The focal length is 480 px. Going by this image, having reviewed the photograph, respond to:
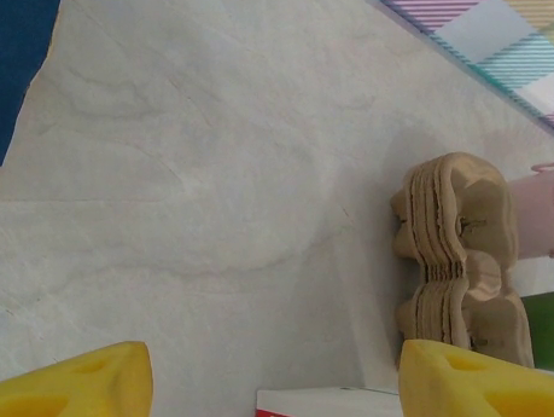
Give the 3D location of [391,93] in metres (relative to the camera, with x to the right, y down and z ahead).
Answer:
(0.126, -0.126, 0.515)

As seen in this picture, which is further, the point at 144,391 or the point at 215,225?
the point at 215,225

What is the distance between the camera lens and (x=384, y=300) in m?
0.443

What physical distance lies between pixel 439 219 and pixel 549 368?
204 mm

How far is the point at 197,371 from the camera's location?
328mm

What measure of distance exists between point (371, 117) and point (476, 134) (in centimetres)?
18.8

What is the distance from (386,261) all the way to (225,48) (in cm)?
24.5

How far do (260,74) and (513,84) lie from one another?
1.469 ft

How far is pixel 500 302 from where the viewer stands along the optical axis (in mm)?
425

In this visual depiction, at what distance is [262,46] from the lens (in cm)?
42.3

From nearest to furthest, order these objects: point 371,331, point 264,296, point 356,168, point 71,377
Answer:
1. point 71,377
2. point 264,296
3. point 371,331
4. point 356,168

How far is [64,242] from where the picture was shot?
0.970 feet

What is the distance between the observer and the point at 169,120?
1.162ft

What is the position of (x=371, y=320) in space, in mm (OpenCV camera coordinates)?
(84, 100, 428)

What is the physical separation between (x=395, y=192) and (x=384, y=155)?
4.0 cm

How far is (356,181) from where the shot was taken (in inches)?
17.90

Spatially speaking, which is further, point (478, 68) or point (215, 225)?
point (478, 68)

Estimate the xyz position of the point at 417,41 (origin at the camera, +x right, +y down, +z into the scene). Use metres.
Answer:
(0.169, -0.201, 0.564)

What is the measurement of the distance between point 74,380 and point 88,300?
24.1 centimetres

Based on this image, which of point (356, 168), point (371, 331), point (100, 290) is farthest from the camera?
point (356, 168)

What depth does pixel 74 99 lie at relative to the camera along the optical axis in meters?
0.316

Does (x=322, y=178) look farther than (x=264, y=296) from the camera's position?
Yes

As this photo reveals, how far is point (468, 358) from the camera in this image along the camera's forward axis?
3.24 inches
